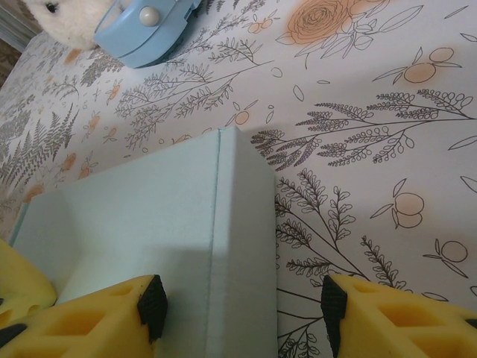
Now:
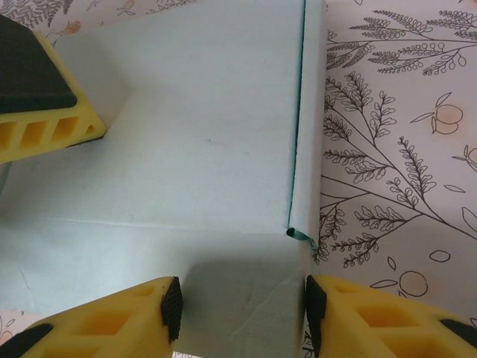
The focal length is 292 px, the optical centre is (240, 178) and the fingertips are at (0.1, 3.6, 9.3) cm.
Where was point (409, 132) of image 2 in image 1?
[370, 229]
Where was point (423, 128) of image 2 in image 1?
[385, 223]
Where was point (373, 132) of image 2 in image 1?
[334, 234]
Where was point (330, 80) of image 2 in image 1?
[284, 181]
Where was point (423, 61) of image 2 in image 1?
[371, 148]
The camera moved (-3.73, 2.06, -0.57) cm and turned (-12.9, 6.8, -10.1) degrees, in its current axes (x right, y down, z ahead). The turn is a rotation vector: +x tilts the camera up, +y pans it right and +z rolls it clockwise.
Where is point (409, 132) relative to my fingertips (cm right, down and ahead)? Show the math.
In image 1: (370, 229)
Lens distortion: small
Without the rotation = (370, 229) rotated by (12.9, -6.8, 10.1) degrees = (324, 180)
Shift in x = 324 - 409 = -85 px
Pixels from centre = 324 - 240 = 84 px
Depth = (focal length × move right - pixels from centre × move ahead) / shift = (292 × (-3.73) - 84 × (-0.57)) / (-85) = (-1089.16 - (-47.88)) / (-85) = -1041.28 / (-85) = 12.3 cm
Right of the camera = (x - centre x) × depth / focal length = (409 - 240) × 12.3 / 292 = 7.1 cm
Down from the camera = (y - centre y) × depth / focal length = (132 - 178) × 12.3 / 292 = -1.9 cm
Offset = (right, down, depth) - fingertips = (7.1, -1.9, 12.3) - (0.1, 3.6, 9.3) = (7.0, -5.5, 3.0) cm
Between the fingers? no
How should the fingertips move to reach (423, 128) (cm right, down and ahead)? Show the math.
In image 1: (385, 223)
Lens distortion: small
Without the rotation = (385, 223) rotated by (12.9, -6.8, 10.1) degrees = (338, 177)
Shift in x = 338 - 423 = -85 px
Pixels from centre = 338 - 240 = 98 px
Depth = (focal length × move right - pixels from centre × move ahead) / shift = (292 × (-3.73) - 98 × (-0.57)) / (-85) = (-1089.16 - (-55.86)) / (-85) = -1033.3 / (-85) = 12.2 cm
Right of the camera = (x - centre x) × depth / focal length = (423 - 240) × 12.2 / 292 = 7.6 cm
Down from the camera = (y - centre y) × depth / focal length = (128 - 178) × 12.2 / 292 = -2.1 cm
Offset = (right, down, depth) - fingertips = (7.6, -2.1, 12.2) - (0.1, 3.6, 9.3) = (7.5, -5.7, 2.9) cm
Between the fingers? no
